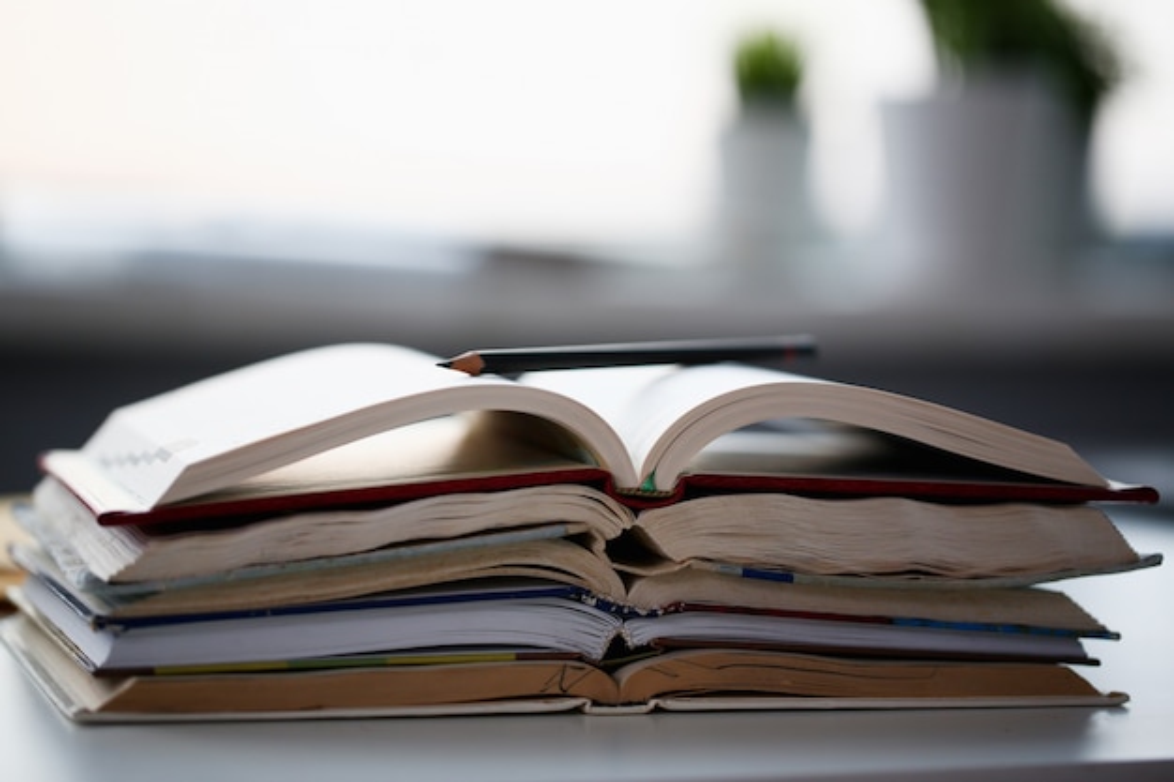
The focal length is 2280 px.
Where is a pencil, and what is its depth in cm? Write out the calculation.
Pixel: (632, 353)
Opposite edges: (437, 364), (812, 345)
Apparent span = √((812 - 437)² + (364 - 345)²) = 375 px
Physical span ≈ 12.8 cm
Distance = focal length × physical span / apparent span = 2280 × 12.8 / 375 = 77.8 cm
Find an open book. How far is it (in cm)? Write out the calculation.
Pixel: (539, 441)
Opposite edges: (51, 456), (1154, 494)
Apparent span = √((1154 - 51)² + (494 - 456)²) = 1104 px
Physical span ≈ 34.6 cm
Distance = focal length × physical span / apparent span = 2280 × 34.6 / 1104 = 71.5 cm
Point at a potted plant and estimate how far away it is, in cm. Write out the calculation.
Pixel: (766, 154)
Opposite edges: (762, 265), (769, 30)
Apparent span = √((769 - 762)² + (265 - 30)²) = 235 px
Physical span ≈ 19.0 cm
Distance = focal length × physical span / apparent span = 2280 × 19.0 / 235 = 184.3 cm
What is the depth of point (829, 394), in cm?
69.9
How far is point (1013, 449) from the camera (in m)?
0.722
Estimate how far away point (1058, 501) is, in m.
0.731
